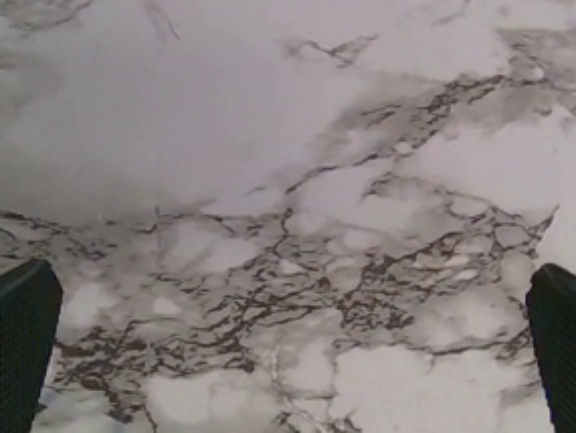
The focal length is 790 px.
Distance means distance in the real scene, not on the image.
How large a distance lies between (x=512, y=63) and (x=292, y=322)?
0.132 m

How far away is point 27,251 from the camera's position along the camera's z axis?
0.239 metres

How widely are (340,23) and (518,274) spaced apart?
0.358 feet

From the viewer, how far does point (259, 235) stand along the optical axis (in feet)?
0.842

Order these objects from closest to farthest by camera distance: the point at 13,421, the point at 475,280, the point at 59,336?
the point at 13,421 < the point at 59,336 < the point at 475,280

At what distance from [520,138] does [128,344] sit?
15.7 cm

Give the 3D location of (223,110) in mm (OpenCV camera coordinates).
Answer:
(-22, -36, 265)

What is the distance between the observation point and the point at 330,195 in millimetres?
266

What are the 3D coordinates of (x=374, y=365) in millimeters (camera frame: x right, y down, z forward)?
(28, 47, 254)

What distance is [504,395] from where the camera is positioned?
0.856 ft

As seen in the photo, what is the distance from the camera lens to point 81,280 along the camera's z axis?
0.241m

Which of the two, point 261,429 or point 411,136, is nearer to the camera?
point 261,429

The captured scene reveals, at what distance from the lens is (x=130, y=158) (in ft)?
0.833

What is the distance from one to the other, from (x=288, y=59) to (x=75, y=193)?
8.6 cm

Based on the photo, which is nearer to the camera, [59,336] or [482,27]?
[59,336]

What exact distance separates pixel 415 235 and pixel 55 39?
13.6 centimetres

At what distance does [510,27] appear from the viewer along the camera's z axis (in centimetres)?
30.1

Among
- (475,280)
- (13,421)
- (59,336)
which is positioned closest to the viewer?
(13,421)

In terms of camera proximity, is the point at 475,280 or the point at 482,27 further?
the point at 482,27

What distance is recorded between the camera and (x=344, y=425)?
24.7cm

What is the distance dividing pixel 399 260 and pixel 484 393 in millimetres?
51

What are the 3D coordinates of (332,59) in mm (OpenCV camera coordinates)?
(16, -56, 280)

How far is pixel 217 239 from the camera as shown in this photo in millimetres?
253
